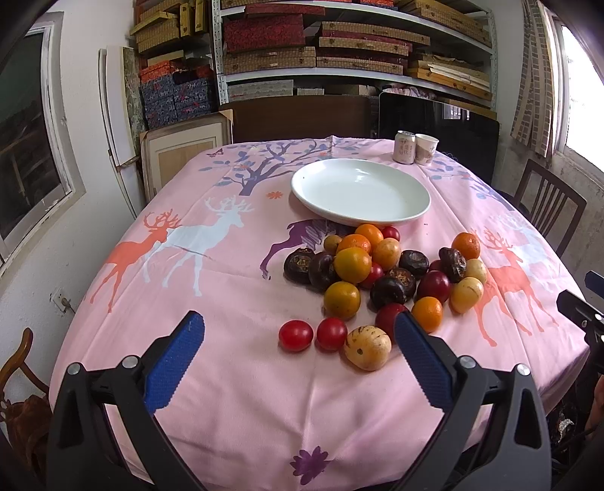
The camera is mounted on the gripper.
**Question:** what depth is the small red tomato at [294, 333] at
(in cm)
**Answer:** 19 cm

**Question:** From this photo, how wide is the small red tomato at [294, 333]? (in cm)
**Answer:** 3 cm

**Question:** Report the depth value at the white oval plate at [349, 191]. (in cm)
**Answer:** 43 cm

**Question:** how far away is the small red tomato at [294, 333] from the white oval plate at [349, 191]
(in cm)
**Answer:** 32 cm

